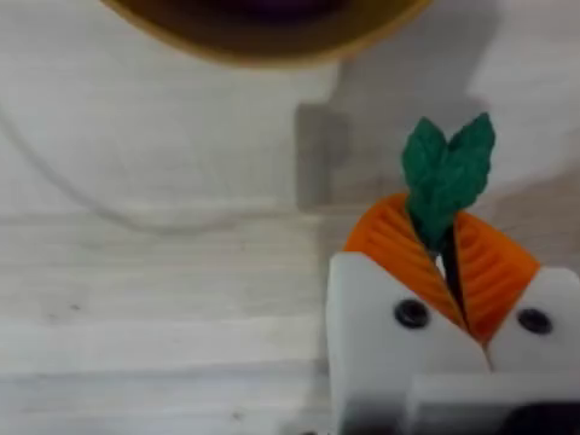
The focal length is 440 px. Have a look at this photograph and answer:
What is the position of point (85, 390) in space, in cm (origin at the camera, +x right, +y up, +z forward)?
(-15.6, -13.3, 34.4)

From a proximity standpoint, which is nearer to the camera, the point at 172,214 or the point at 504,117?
the point at 504,117

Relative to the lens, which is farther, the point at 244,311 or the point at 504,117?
the point at 244,311

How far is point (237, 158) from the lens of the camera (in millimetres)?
265

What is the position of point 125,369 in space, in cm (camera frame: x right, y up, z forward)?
(-12.3, -11.3, 33.5)

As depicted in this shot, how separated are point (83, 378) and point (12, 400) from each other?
0.062m

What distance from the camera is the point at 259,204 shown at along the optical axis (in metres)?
0.278

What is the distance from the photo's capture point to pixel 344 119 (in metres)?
0.253

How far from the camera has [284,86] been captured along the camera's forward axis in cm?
24.5

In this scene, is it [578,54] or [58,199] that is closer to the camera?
[578,54]

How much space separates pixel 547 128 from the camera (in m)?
0.252

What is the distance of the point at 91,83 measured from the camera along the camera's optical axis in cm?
24.8

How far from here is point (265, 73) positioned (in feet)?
0.796

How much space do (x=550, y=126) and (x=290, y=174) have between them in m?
0.156

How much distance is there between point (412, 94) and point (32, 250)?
0.258 m

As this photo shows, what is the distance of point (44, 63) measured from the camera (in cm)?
24.4

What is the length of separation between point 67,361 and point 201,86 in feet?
0.755
